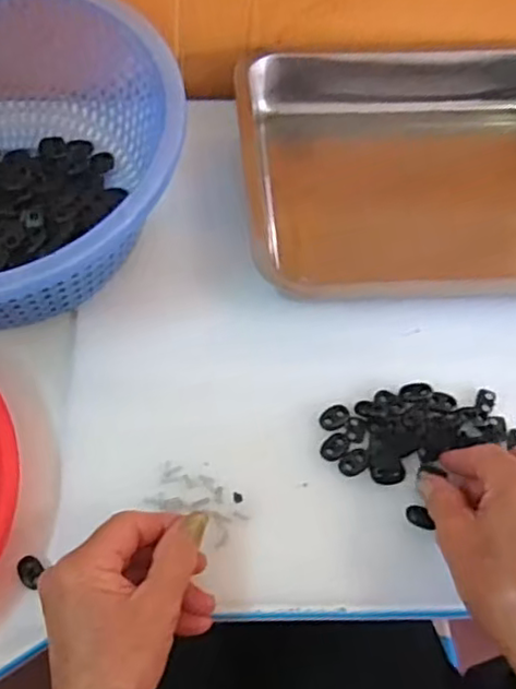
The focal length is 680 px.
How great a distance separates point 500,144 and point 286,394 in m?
0.302

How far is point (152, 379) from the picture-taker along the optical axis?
47.0 centimetres

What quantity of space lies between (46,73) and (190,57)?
126 millimetres

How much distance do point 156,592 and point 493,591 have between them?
17.4cm

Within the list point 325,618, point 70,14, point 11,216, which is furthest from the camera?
point 70,14

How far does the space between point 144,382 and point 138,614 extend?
0.566ft

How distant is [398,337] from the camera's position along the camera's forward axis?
0.502 m

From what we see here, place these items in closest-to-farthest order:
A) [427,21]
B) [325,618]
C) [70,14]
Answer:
[325,618] < [70,14] < [427,21]

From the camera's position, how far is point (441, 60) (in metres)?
0.618

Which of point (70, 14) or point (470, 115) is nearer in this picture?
point (70, 14)

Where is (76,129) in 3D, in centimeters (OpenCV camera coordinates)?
(-15.4, -17.7, 57.3)

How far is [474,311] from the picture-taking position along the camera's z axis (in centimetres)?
51.1

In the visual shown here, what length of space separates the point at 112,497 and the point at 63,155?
286 mm

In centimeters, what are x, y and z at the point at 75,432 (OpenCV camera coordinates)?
(-12.5, 6.1, 44.8)

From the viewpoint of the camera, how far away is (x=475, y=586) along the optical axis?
1.197 ft

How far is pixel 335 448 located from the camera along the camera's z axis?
455 millimetres

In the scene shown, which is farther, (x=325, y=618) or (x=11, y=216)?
(x=11, y=216)

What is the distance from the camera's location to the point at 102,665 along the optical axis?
12.55 inches

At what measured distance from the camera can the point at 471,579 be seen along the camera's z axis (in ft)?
1.204

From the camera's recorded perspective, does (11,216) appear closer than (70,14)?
Yes

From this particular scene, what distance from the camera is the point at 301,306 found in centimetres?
49.9

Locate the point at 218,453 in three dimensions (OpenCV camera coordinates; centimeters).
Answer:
(-2.8, 7.4, 44.8)

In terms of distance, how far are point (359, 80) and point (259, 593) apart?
1.440 feet
